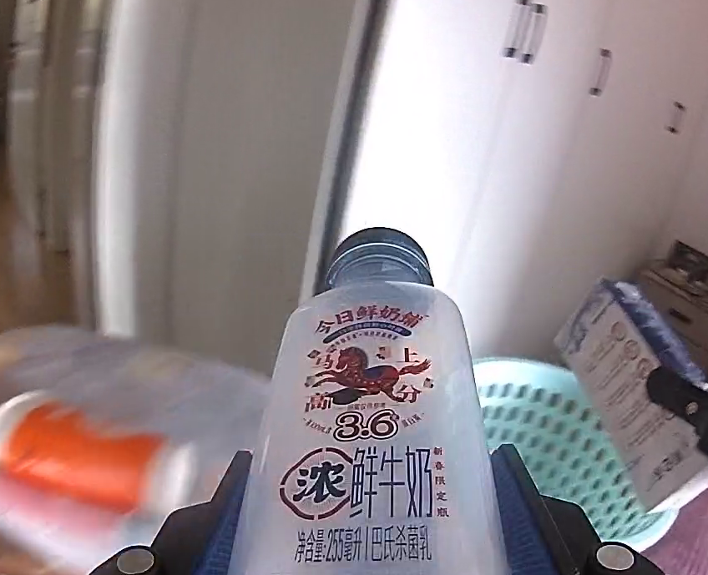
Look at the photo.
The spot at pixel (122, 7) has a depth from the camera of 0.876m.
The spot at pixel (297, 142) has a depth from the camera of 0.777m.
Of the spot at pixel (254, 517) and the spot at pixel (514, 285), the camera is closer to the spot at pixel (254, 517).
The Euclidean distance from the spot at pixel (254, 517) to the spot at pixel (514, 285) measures 1.252m.
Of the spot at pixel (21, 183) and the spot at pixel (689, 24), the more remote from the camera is the spot at pixel (21, 183).
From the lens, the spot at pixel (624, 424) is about 0.251m away.
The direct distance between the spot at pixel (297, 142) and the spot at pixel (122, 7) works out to 0.545m.
